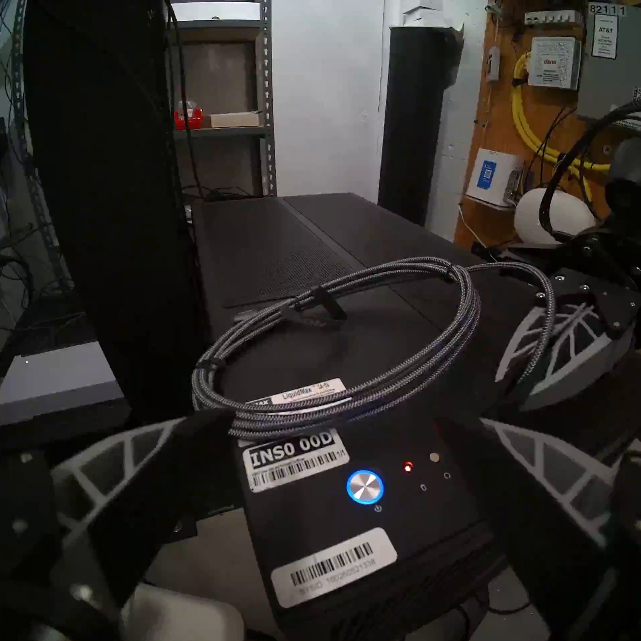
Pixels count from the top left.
The barcode sticker is approximately 1.6 cm in width.
The span of the blue-ringed power button from edge to edge is 1.7 cm.
The segment joining the red light at (408,468) and the barcode sticker at (333,565) has a length of 6.0 cm.
